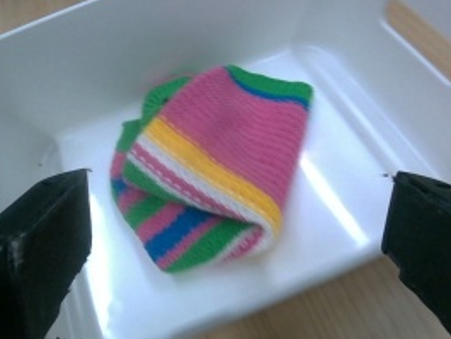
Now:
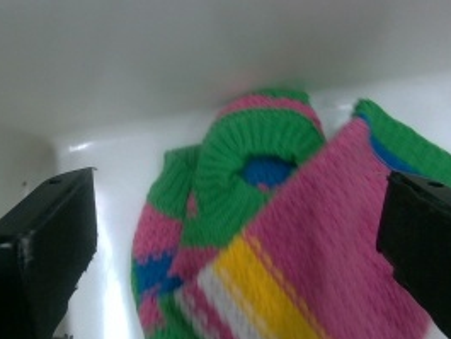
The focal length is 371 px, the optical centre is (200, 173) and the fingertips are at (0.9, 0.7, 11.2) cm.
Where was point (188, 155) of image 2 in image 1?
[136, 122]
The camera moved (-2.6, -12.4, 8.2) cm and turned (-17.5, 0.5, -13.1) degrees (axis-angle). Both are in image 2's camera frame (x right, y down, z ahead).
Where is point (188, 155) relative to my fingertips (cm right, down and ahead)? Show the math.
Same point in image 1: (136, 122)
Lens distortion: small
Without the rotation = (136, 122) rotated by (17.5, -0.5, 13.1) degrees = (154, -17)
Disparity in y = -17 − 155 = -172 px
Pixels from centre = -17 − 173 = -190 px
Depth = (focal length × move down − pixels from centre × move ahead) / disparity = (371 × (-12.4) − (-190) × 8.2) / (-172) = (-4600.4 − (-1558)) / (-172) = -3042.4 / (-172) = 17.7 cm
Right of the camera = (x − centre x) × depth / focal length = (188 − 200) × 17.7 / 371 = -0.6 cm
Down from the camera = (y − centre y) × depth / focal length = (155 − 173) × 17.7 / 371 = -0.9 cm
From the fingertips = (right, down, depth) − fingertips = (-0.6, -0.9, 17.7) − (0.9, 0.7, 11.2) = (-1.5, -1.6, 6.5) cm
If I closed now, would that point be between the fingertips? no
